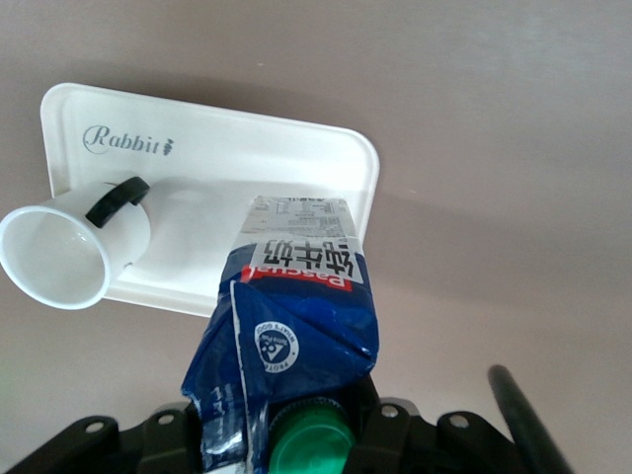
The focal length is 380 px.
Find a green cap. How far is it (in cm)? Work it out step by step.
Location: (308, 442)
Edge pixels: (270, 435), (354, 435)
Apparent span = 354 - 270 = 84 px
Actual span: about 2.4 cm
Distance from the camera = focal length * actual span / apparent span = 380 * 2.4 / 84 = 10.9 cm
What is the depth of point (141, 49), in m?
0.323
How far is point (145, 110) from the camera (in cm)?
34.0
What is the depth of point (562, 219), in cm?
35.5
